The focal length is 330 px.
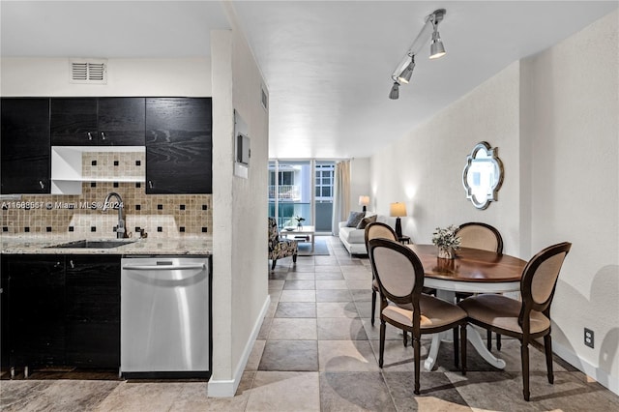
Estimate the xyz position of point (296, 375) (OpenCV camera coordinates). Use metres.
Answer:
(-0.09, 1.21, 2.34)

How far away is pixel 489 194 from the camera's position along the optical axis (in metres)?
3.34

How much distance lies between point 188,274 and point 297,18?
73.1 inches

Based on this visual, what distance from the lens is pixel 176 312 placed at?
221 centimetres

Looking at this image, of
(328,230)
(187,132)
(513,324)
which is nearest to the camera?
(513,324)

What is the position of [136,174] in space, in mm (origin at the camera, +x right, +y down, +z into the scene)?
(-1487, -271, 2836)

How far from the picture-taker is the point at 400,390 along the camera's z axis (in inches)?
85.2

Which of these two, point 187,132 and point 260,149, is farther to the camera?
point 260,149

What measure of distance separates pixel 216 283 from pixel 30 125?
6.38ft

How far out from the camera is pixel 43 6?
1.91 m

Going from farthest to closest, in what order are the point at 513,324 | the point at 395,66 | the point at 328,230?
the point at 328,230 → the point at 395,66 → the point at 513,324

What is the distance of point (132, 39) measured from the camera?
228 cm

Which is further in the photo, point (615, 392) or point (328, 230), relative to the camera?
point (328, 230)

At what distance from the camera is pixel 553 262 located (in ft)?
6.70

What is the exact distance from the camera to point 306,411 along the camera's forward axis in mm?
1949

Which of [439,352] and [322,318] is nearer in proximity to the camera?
[439,352]

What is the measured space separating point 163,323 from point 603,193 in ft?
10.1

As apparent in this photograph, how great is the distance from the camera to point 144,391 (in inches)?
84.3

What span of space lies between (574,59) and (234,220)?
2.74 m

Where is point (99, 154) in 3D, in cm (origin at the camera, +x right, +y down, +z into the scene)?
(-182, -45, 284)

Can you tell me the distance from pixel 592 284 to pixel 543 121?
1345mm

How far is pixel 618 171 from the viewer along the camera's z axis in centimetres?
212

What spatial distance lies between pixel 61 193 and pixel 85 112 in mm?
707
